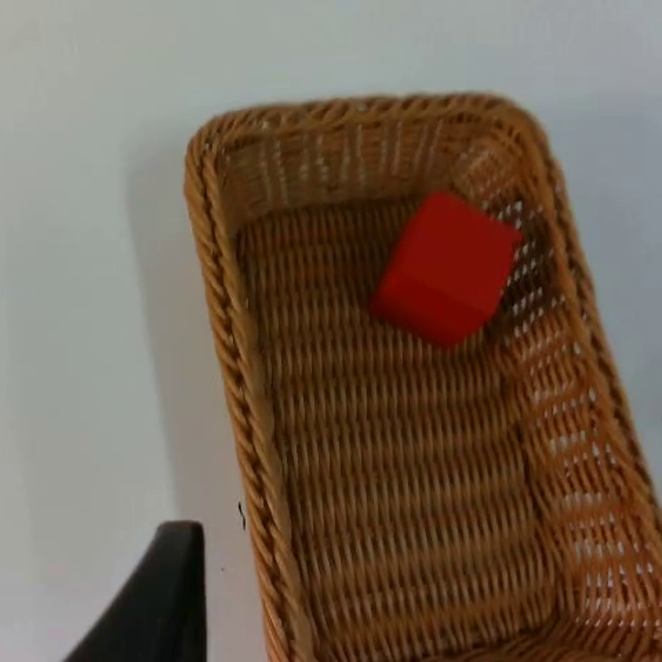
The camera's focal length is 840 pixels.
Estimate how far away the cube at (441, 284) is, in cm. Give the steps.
True span ≈ 6.8 cm
Edge pixels: (418, 334), (478, 210)
Span in the image = sqrt((478 - 418)^2 + (334 - 210)^2) = 138 px
Depth = focal length * true span / span in the image = 840 * 6.8 / 138 = 41.4 cm
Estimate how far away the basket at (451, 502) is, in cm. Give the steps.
True span ≈ 18.5 cm
Edge pixels: (232, 424), (610, 356)
Span in the image = sqrt((610 - 232)^2 + (424 - 356)^2) = 384 px
Depth = focal length * true span / span in the image = 840 * 18.5 / 384 = 40.5 cm
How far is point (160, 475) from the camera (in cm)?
41.8
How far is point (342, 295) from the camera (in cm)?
44.6
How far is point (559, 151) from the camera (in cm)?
51.6
